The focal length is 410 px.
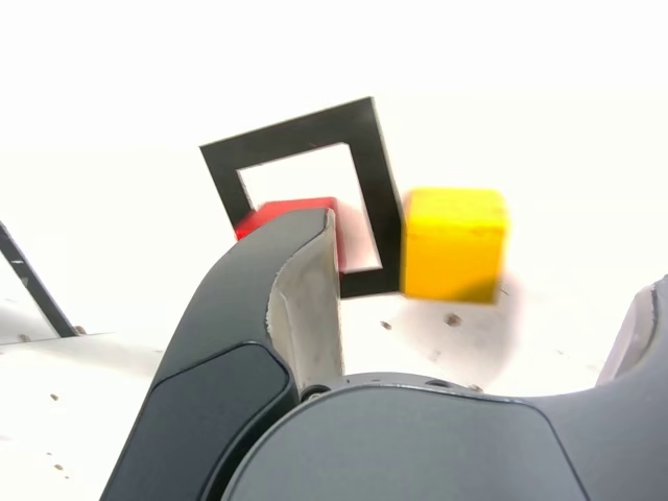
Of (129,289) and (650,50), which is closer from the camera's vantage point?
(650,50)

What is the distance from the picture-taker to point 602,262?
19.5 cm

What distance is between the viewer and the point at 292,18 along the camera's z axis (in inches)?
7.03

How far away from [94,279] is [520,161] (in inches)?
10.85

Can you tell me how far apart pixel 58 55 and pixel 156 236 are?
0.352ft

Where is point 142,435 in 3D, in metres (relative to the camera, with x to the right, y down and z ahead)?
(-0.029, 0.029, 0.063)

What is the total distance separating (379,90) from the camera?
0.603 ft

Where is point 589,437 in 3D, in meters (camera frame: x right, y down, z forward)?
(0.033, 0.024, 0.052)

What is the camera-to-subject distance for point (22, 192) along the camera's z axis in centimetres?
26.1

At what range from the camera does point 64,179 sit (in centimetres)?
24.8

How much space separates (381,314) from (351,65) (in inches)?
5.31

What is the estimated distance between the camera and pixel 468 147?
18.6 centimetres

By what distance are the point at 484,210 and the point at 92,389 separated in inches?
13.64

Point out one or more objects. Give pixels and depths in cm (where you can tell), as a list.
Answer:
- strip [26, 277]: 29.7 cm
- yellow cube [454, 245]: 16.5 cm
- red cube [277, 214]

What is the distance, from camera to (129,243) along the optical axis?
0.259 m

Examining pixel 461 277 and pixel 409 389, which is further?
pixel 461 277

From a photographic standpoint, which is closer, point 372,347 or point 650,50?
point 650,50

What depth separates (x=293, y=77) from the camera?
0.190 m
